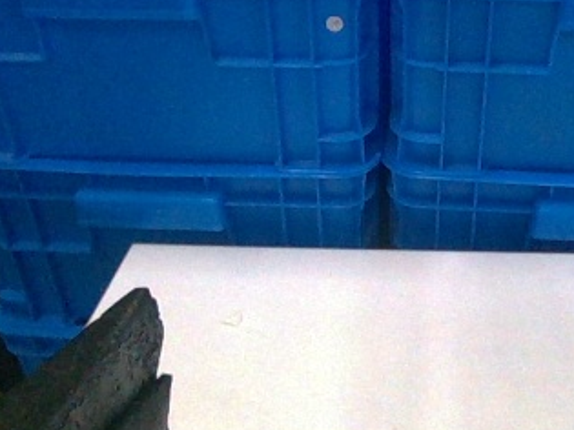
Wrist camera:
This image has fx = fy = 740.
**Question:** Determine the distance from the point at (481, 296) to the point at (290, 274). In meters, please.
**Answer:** approx. 0.127 m

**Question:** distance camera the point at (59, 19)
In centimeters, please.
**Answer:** approx. 46.4 cm

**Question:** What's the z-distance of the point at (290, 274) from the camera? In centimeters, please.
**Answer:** approx. 50.3 cm

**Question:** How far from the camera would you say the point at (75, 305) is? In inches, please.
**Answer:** approx. 24.2 in

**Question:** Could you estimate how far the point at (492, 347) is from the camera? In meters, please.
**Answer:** approx. 0.432 m

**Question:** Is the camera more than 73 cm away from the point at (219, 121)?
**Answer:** no

